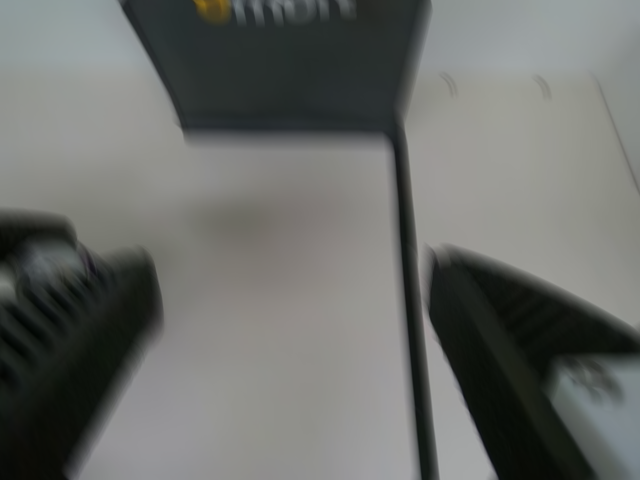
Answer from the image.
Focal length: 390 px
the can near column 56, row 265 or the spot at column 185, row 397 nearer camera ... can near column 56, row 265
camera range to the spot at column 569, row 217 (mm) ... 492
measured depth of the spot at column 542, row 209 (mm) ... 496
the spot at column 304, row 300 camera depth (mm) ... 444
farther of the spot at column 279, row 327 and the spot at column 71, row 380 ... spot at column 279, row 327
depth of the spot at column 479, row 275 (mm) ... 103
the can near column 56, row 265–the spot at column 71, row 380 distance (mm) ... 275
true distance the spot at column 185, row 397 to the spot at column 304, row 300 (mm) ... 158
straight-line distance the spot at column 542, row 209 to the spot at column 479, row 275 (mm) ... 464
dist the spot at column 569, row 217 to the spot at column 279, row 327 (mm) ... 385
